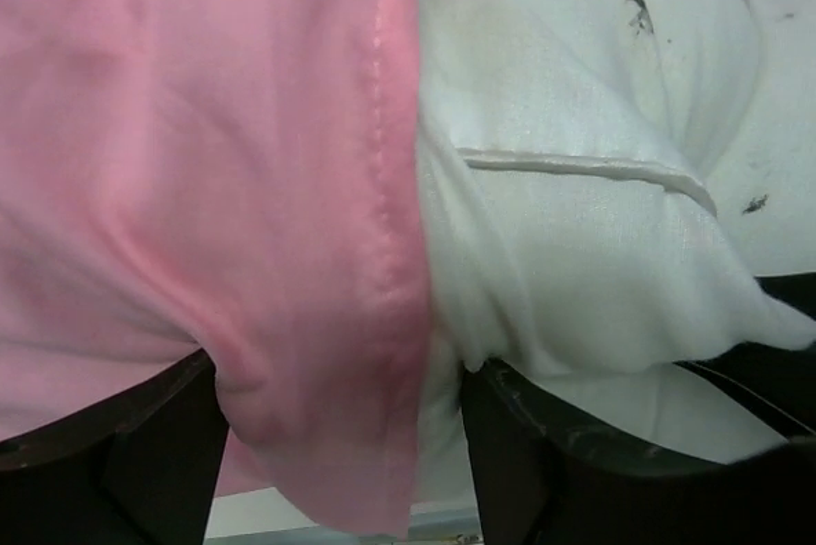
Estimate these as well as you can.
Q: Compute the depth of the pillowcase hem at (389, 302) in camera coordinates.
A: 104 mm
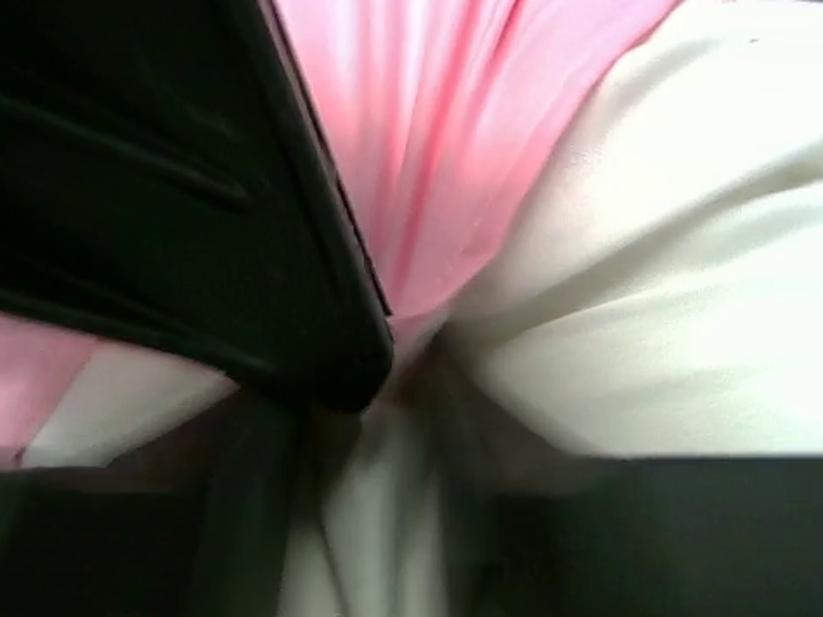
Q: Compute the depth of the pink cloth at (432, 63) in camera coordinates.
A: 151 mm
